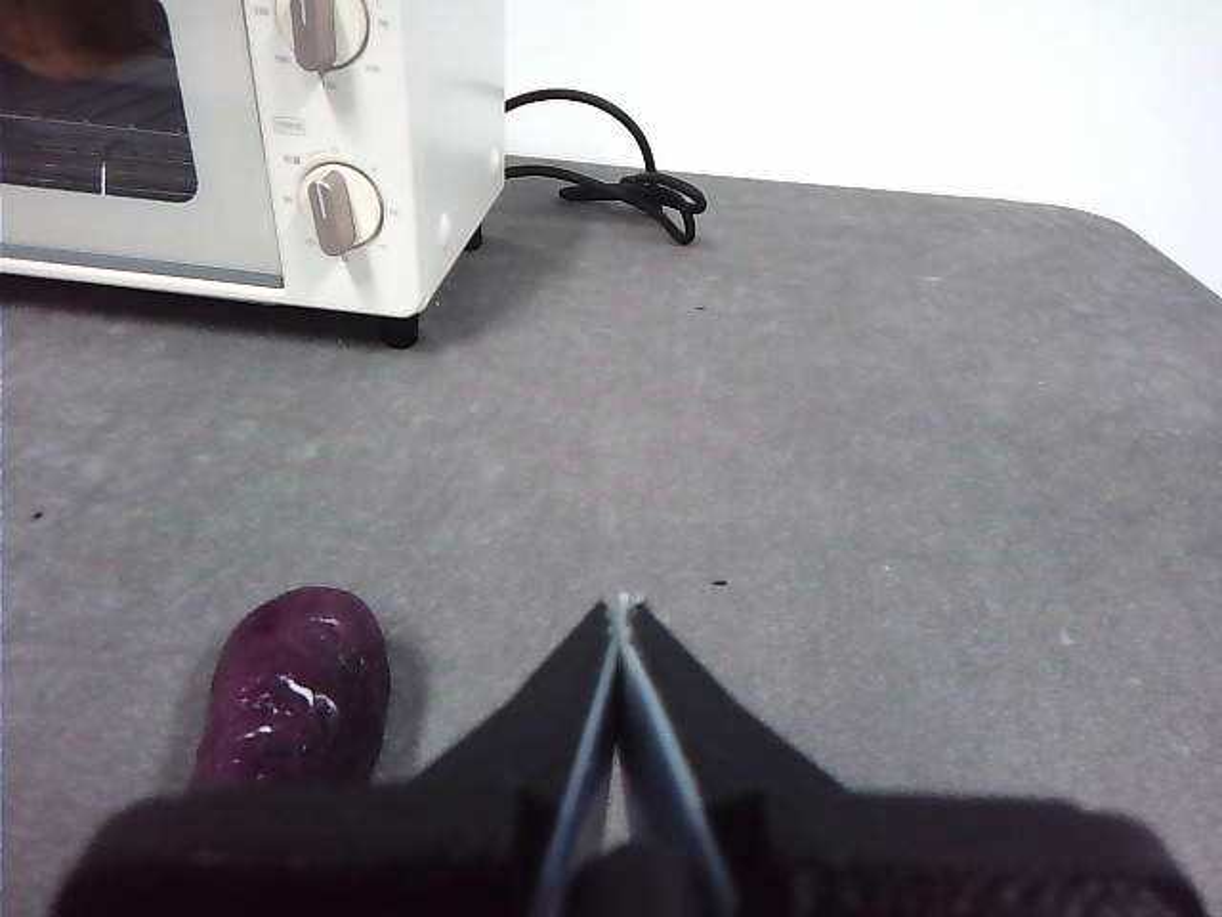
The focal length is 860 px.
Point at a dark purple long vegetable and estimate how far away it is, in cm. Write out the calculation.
Position in the image: (302, 673)
Endpoints: (212, 687), (388, 687)
Apparent span = 388 − 212 = 176 px
Real span ≈ 4.4 cm
Distance from the camera = focal length × real span ÷ apparent span = 860 × 4.4 ÷ 176 = 21.5 cm
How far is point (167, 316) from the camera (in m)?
0.444
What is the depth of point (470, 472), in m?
0.359
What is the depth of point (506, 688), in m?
0.268
